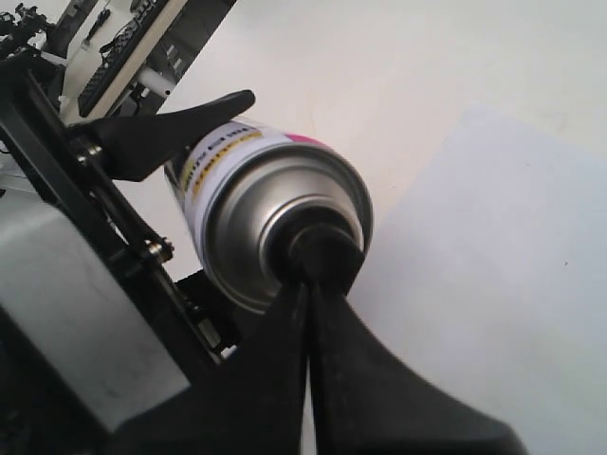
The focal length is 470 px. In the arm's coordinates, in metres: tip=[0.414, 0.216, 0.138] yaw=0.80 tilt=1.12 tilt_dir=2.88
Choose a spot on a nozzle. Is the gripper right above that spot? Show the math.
Nozzle: at (322, 248)
Where the gripper would land: (545, 415)
Offset right in the picture ≈ 0.006 m (measured in the arm's xy plane; from this camera angle, the point appears left of the landing spot)
Offset up in the picture ≈ 0.024 m
Picture right, in the arm's axes = (cos(yaw), sin(yaw)) = (cos(0.80), sin(0.80)) = (0.697, 0.717)
Picture up, in the arm's axes = (-sin(yaw), cos(yaw)) = (-0.717, 0.697)
Move = offset right × picture right + offset up × picture up = 0.006 × (0.697, 0.717) + 0.024 × (-0.717, 0.697) = (-0.013, 0.021) m
New position = tip + move = (0.414, 0.216) + (-0.013, 0.021) = (0.401, 0.237) m
Distance to move = √((-0.013)² + 0.021²) = 0.025 m
Lined up (within 0.02 m)? 0.025 ≥ 0.02, so no
